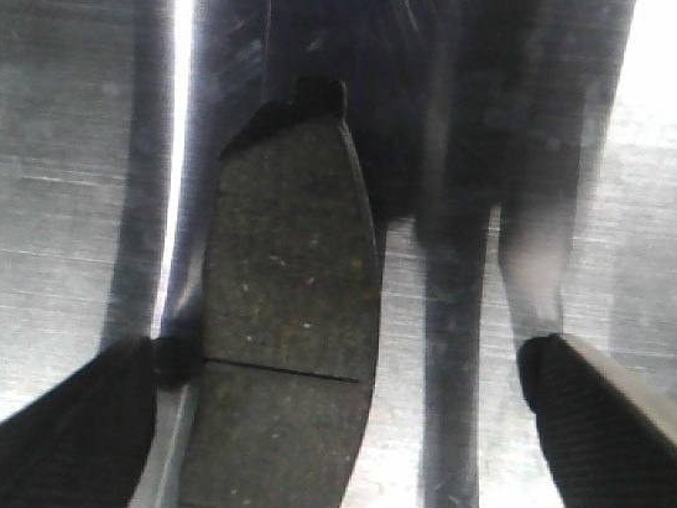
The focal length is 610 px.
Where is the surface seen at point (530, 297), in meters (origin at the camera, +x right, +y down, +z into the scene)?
(0.043, 0.010, 0.136)

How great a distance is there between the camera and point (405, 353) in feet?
0.46

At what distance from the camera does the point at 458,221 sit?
0.439 ft

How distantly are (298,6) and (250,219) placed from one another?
0.157 feet

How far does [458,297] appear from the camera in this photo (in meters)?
0.14

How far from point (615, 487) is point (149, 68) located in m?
0.12

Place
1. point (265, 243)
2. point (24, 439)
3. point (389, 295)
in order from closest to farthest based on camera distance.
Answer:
point (24, 439), point (265, 243), point (389, 295)

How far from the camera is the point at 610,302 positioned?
13.5 cm

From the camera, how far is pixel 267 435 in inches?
4.95

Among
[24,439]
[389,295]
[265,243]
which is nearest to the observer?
[24,439]

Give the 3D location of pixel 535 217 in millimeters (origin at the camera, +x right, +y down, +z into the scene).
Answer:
(43, -8, 133)

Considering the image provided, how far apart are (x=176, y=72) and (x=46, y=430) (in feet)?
0.26

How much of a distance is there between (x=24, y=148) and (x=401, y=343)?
0.10 meters

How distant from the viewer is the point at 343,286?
11.9 cm

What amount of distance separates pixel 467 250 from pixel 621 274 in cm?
3.4

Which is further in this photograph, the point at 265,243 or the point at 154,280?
the point at 154,280

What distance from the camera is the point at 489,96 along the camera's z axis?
5.05 inches

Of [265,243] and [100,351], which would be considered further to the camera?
[100,351]

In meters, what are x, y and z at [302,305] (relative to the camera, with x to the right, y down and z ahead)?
(-0.007, 0.010, 0.120)

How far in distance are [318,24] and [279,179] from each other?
3.8cm

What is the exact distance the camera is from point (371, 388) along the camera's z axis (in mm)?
123

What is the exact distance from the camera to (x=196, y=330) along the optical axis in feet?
0.47
